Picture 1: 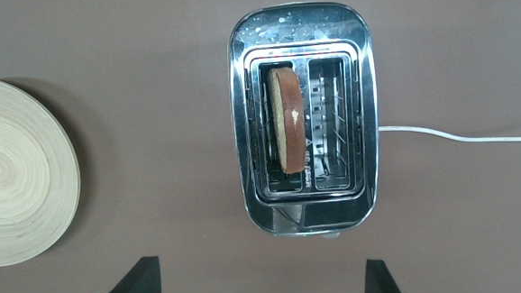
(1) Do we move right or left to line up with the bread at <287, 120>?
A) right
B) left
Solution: A
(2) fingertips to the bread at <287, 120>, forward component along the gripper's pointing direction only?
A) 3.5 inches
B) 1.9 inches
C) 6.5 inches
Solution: C
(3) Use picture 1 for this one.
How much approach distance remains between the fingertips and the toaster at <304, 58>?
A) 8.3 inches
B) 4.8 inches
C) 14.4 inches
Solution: A
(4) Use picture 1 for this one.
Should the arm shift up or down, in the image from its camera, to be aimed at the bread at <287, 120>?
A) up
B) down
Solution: A
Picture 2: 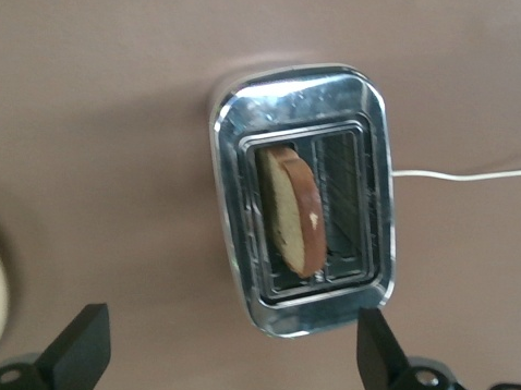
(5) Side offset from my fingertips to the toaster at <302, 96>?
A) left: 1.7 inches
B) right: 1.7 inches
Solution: B
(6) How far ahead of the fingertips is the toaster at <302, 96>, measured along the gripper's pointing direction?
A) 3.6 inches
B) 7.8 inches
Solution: B
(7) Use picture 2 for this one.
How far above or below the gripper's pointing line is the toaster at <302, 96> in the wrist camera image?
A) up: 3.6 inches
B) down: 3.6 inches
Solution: A
